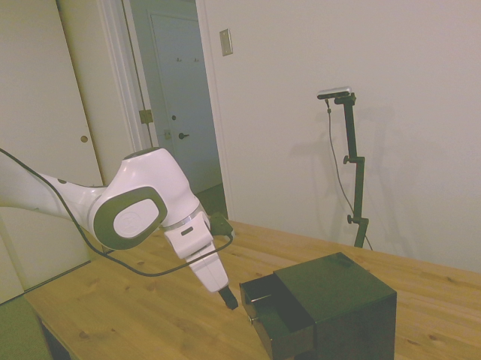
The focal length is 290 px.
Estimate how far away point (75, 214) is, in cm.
50.7
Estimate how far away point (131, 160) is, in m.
0.469
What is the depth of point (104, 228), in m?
0.425
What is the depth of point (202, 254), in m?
0.478
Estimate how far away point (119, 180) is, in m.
0.460
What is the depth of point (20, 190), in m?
0.444
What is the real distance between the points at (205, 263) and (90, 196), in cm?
23.3
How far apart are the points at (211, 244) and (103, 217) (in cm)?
17.1
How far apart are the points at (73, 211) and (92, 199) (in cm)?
5.1
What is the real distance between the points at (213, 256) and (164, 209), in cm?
11.0
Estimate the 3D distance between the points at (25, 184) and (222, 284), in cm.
34.3
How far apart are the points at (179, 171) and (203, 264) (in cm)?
16.1
